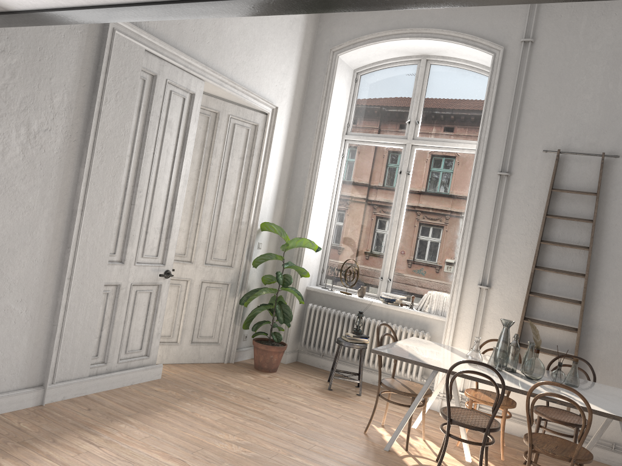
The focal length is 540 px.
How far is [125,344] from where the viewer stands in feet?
15.4

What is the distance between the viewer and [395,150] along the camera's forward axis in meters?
6.55

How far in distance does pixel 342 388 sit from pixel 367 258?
162cm

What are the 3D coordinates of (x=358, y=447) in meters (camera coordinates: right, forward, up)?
(0.37, 4.21, -1.64)

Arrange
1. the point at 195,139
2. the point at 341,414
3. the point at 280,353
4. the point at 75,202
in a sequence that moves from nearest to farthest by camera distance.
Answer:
the point at 75,202 < the point at 341,414 < the point at 195,139 < the point at 280,353

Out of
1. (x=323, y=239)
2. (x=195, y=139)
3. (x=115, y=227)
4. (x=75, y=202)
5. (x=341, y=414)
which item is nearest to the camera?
(x=75, y=202)

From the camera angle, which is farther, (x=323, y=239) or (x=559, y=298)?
(x=323, y=239)

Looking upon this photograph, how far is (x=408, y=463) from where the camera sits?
160 inches

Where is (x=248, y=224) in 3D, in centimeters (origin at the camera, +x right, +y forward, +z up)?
(-69, 597, 15)

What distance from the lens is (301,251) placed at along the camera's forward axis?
645cm

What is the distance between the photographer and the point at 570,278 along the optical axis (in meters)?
5.11

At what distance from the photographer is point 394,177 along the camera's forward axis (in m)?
6.53

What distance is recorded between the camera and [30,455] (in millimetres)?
3185

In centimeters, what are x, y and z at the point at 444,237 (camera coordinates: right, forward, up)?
(153, 620, 0)

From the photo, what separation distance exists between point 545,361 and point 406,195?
239cm

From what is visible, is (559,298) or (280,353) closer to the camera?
(559,298)

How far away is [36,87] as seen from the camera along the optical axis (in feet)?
11.7

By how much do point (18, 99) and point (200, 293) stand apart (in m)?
2.79

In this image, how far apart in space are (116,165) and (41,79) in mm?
860

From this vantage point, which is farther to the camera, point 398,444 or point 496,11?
point 496,11

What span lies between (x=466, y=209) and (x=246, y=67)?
2694 millimetres

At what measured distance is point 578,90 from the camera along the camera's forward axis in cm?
520

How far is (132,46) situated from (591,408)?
4.20 metres
